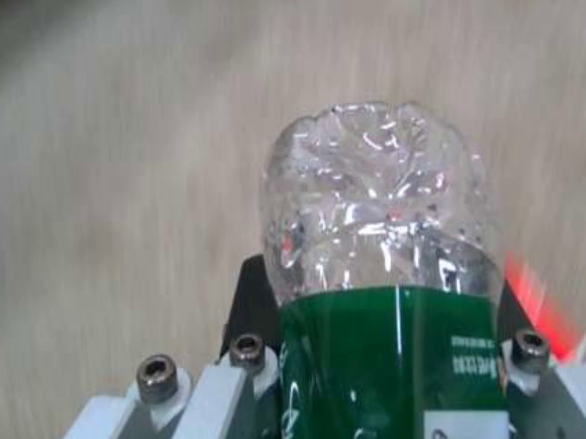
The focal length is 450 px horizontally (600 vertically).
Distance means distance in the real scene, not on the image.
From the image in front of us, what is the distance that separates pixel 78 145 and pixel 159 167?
0.375ft

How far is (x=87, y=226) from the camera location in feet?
1.48

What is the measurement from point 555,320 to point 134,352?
0.32 metres

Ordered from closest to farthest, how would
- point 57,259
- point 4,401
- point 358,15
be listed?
point 4,401, point 57,259, point 358,15

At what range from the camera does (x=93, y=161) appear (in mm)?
503

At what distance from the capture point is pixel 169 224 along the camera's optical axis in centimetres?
43.3

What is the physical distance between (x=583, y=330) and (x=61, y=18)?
732 millimetres

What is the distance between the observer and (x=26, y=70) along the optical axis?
2.074 ft

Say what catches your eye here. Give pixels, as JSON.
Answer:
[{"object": "bottle", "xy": [383, 294]}]

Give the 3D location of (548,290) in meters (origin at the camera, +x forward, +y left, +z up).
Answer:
(0.328, -0.196, -0.041)

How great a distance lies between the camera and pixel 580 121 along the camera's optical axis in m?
0.42

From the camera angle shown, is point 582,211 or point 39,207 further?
point 39,207

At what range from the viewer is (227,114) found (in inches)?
20.04

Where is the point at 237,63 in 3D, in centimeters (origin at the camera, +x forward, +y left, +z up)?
(55.9, 6.7, 14.1)

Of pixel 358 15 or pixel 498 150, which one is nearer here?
pixel 498 150

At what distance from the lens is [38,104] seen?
1.915 feet

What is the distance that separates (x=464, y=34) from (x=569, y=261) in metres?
0.26

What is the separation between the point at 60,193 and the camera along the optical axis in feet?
1.59
